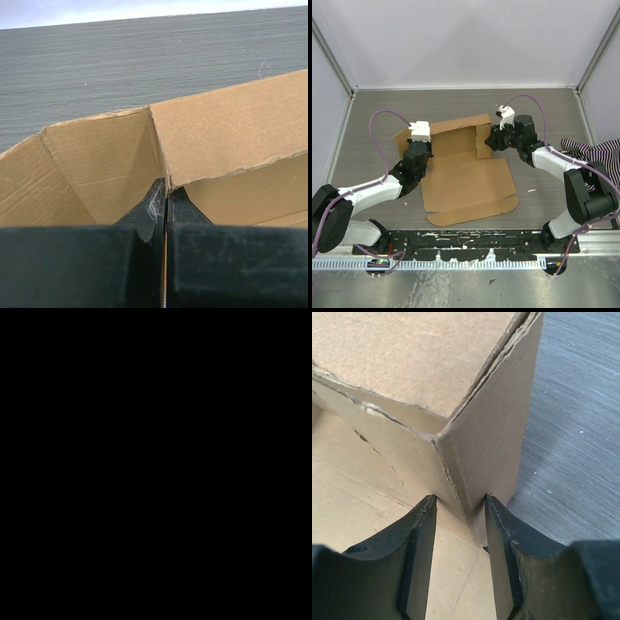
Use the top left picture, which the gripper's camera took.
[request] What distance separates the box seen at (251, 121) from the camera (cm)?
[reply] It's about 13.6 centimeters away.
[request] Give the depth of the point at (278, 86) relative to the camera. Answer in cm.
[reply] Around 14.9 centimeters.
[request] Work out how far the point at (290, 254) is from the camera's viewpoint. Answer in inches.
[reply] 1.2 inches from the camera.
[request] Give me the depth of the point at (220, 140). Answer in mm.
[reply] Approximately 132 millimeters.
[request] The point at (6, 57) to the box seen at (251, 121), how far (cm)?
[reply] 46.9 centimeters
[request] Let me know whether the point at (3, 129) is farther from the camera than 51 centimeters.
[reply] No.
